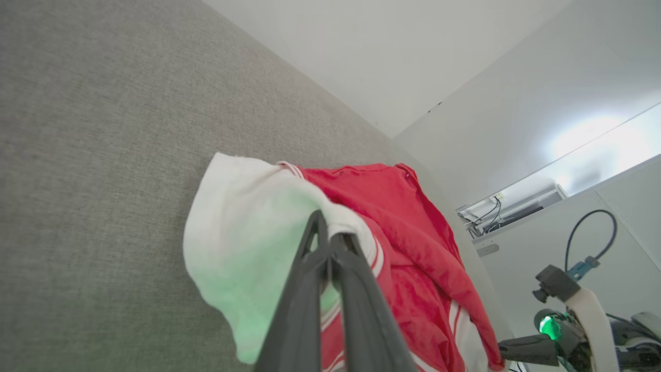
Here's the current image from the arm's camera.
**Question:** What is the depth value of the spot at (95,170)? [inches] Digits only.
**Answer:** 5.1

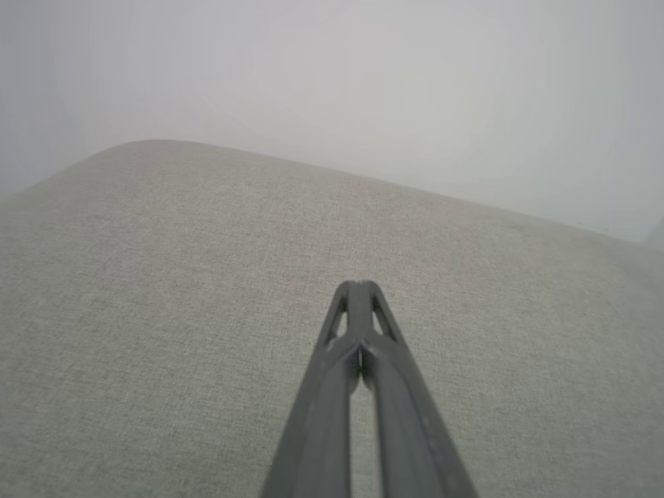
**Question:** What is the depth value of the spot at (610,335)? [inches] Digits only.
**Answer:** 11.3

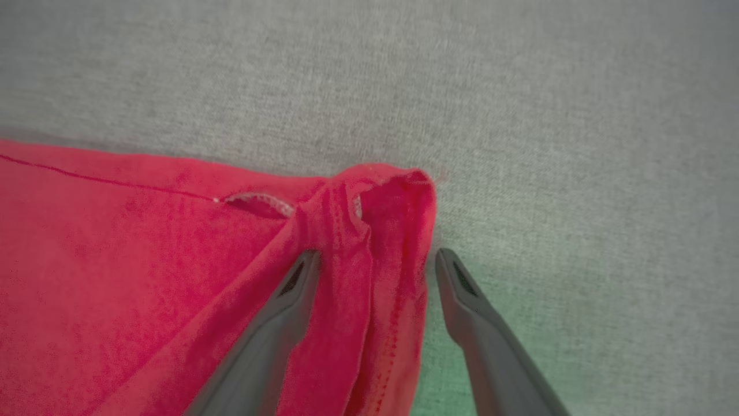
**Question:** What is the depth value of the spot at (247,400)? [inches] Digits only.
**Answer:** 2.2

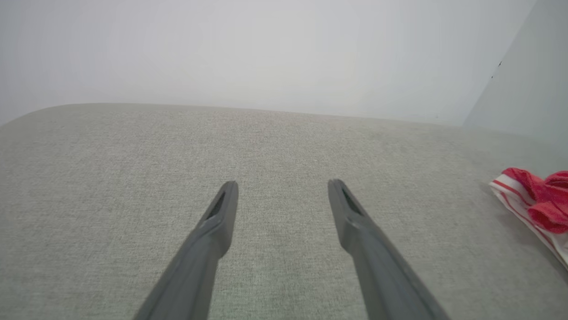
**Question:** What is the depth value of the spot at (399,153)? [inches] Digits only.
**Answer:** 12.2

